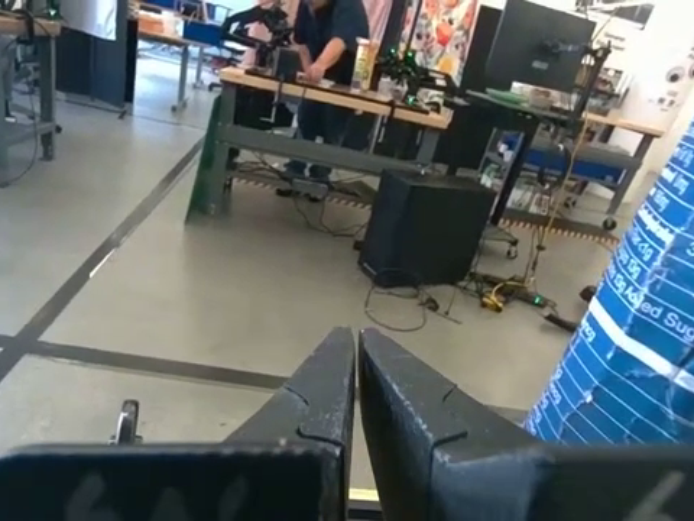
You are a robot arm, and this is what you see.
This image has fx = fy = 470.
How far is the surface at (122, 235) from me, looking through this camera? Roughly is fine. Tell me briefly.
Maybe 2.3 m.
In the actual world, the surface at (493, 362) is how far from the surface at (122, 235)? Roughly is fine. Tell me briefly.
Straight line: 1.8 m.
In three-dimensional space, how far apart are the surface at (328, 222) and the surface at (135, 172)? Roughly is fine. Tell me briefly.
I'd say 1.3 m.
How far back is the surface at (126, 22) relative to the surface at (41, 81), as seen by the camera? Roughly is fine. Tell me briefly.
It's 1.4 m deeper.
Depth to the surface at (493, 362), please. Roughly is fine. Tell me briefly.
Depth: 2.0 m.
Now determine: the surface at (135, 172) or the surface at (18, 411), which is farther from the camera? Tell me briefly.
The surface at (135, 172), it's more distant.
Depth estimate for the surface at (328, 222), please. Roughly is fine. Tell me briefly.
Its depth is about 3.0 m.
